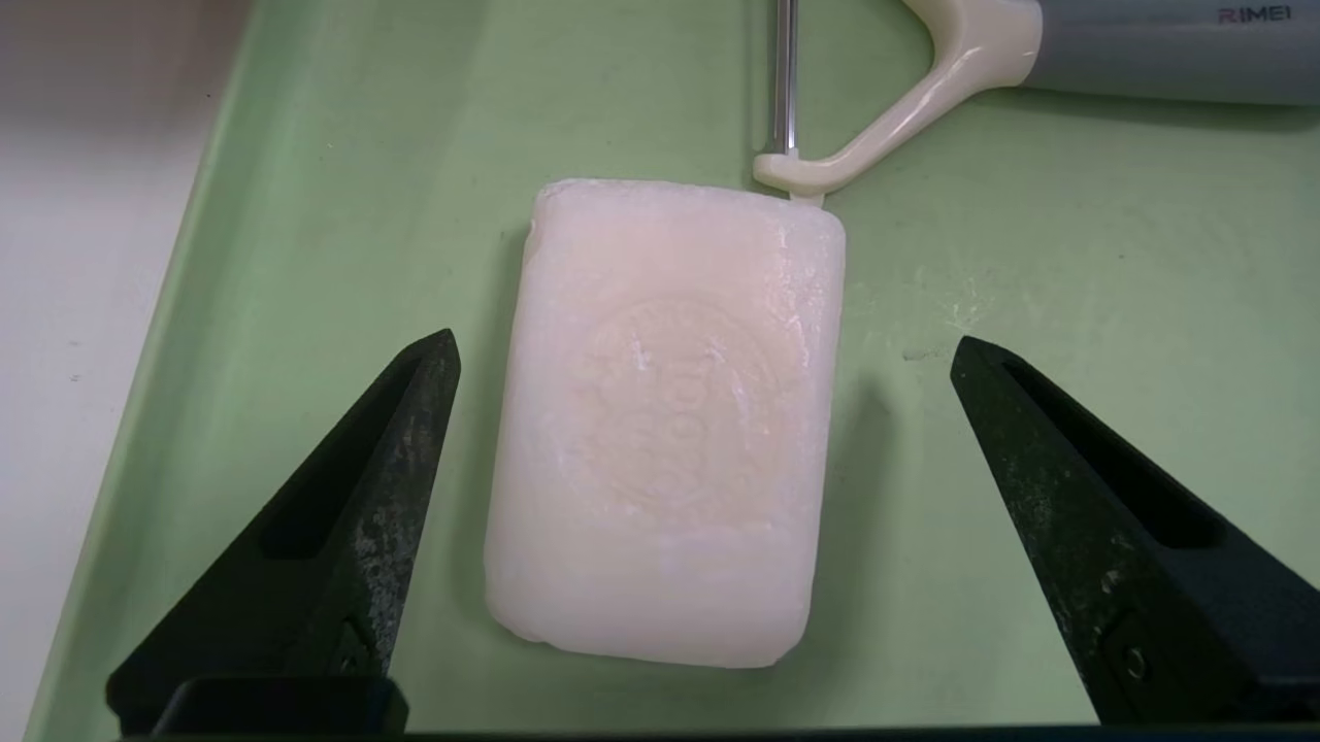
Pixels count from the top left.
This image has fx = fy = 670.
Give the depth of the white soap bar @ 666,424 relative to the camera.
Looks like 11.7 centimetres.
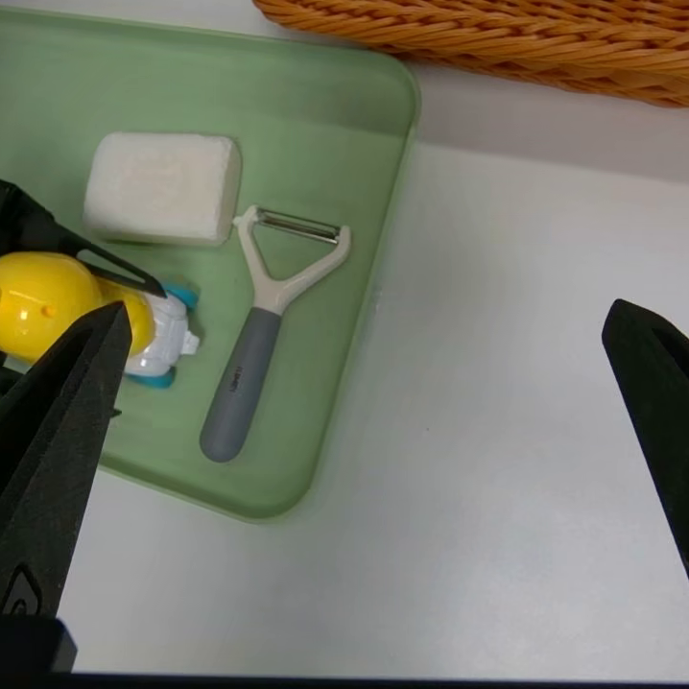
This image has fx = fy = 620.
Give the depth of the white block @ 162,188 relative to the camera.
Looks like 34.8 centimetres.
